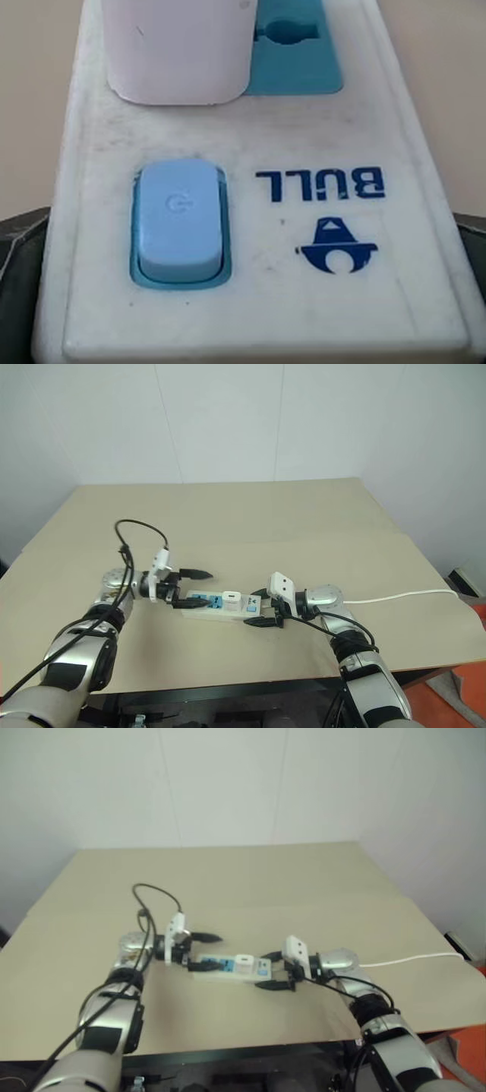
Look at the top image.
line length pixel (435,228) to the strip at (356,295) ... 1.6 centimetres.
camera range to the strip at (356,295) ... 7.5 centimetres.
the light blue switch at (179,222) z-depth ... 7.7 centimetres.
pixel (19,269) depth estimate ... 7.2 centimetres.
